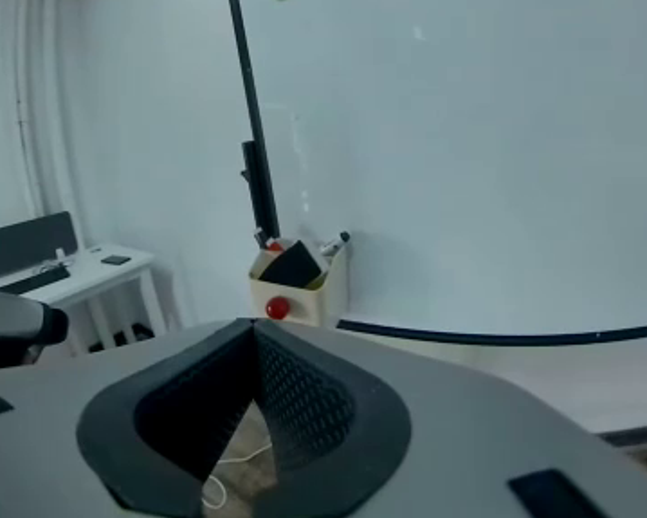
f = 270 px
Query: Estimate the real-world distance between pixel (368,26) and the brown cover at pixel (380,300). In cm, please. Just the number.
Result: not in the image
Query: Checking: how far is pixel (411,235) from my camera right now, in cm? Just the number.
Result: 36.7
